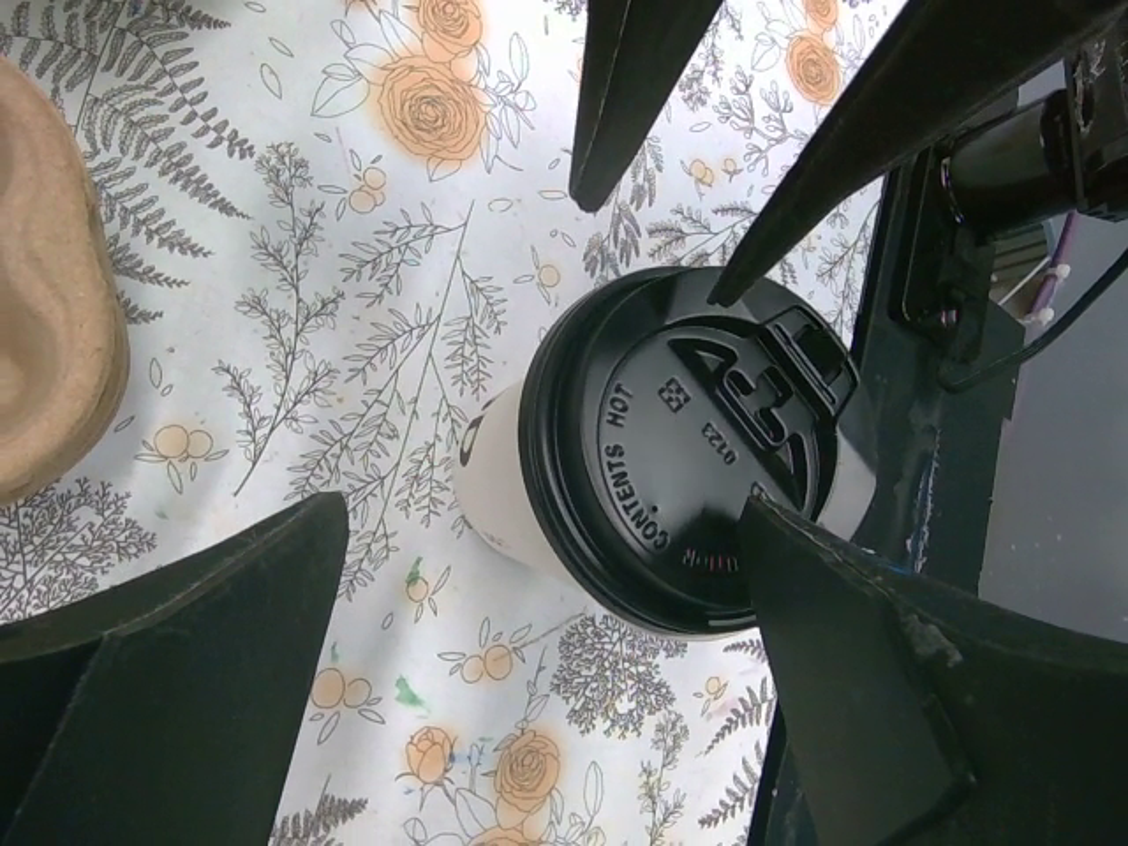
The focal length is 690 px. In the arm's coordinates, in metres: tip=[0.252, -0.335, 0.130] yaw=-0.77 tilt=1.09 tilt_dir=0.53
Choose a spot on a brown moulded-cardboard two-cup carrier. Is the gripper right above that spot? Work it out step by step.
Brown moulded-cardboard two-cup carrier: at (64, 351)
Where the gripper would land: (543, 512)
Error right in the picture ≈ -0.096 m
Error up in the picture ≈ 0.035 m
Picture right, in the arm's axes = (cos(yaw), sin(yaw)) = (cos(-0.77), sin(-0.77)) = (0.718, -0.696)
Picture up, in the arm's axes = (-sin(yaw), cos(yaw)) = (0.696, 0.718)
Move = error right * picture right + error up * picture up = -0.096 * (0.718, -0.696) + 0.035 * (0.696, 0.718) = (-0.045, 0.092) m
New position = tip + move = (0.252, -0.335) + (-0.045, 0.092) = (0.207, -0.243) m
Length of the move = sqrt((-0.045)^2 + 0.092^2) = 0.102 m
Lined up (within 0.02 m)? 0.102 >= 0.02, so no
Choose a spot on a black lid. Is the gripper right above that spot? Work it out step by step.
Black lid: at (667, 400)
Where the gripper would land: (543, 512)
Error right in the picture ≈ 0.022 m
Error up in the picture ≈ 0.024 m
Picture right, in the arm's axes = (cos(yaw), sin(yaw)) = (cos(-0.77), sin(-0.77)) = (0.718, -0.696)
Picture up, in the arm's axes = (-sin(yaw), cos(yaw)) = (0.696, 0.718)
Move = error right * picture right + error up * picture up = 0.022 * (0.718, -0.696) + 0.024 * (0.696, 0.718) = (0.033, 0.002) m
New position = tip + move = (0.252, -0.335) + (0.033, 0.002) = (0.285, -0.333) m
Length of the move = sqrt(0.033^2 + 0.002^2) = 0.033 m
Lined up (within 0.02 m)? 0.033 >= 0.02, so no
